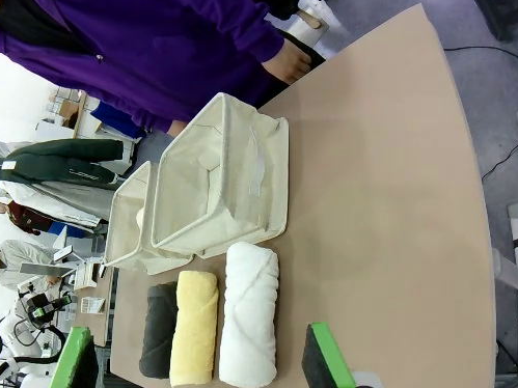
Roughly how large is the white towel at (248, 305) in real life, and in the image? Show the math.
Physical size ~ 20.9 cm
Endpoints: (246, 387), (251, 245)
Size in the image = sqrt((251 - 246)**2 + (387 - 245)**2) = 142 px
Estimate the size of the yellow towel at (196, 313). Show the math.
Physical size ~ 20.9 cm
Endpoints: (190, 383), (200, 272)
Size in the image = sqrt((200 - 190)**2 + (383 - 272)**2) = 111 px
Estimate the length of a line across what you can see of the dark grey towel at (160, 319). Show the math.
Physical size ~ 21.1 cm
Endpoints: (153, 377), (165, 283)
Size in the image = sqrt((165 - 153)**2 + (377 - 283)**2) = 95 px
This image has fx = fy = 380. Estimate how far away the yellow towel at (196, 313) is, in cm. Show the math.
Depth = focal length * physical size / size in the image = 380 * 20.9 / 111 = 71.5 cm
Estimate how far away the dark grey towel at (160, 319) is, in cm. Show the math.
Depth = focal length * physical size / size in the image = 380 * 21.1 / 95 = 84.4 cm
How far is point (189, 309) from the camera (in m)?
0.687
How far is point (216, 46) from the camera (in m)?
0.754
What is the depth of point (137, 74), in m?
0.766
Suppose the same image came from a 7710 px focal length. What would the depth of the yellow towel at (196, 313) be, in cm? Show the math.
Depth = focal length * physical size / size in the image = 7710 * 20.9 / 111 = 1451.7 cm
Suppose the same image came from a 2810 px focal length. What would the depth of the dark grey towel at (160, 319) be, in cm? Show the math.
Depth = focal length * physical size / size in the image = 2810 * 21.1 / 95 = 624.1 cm
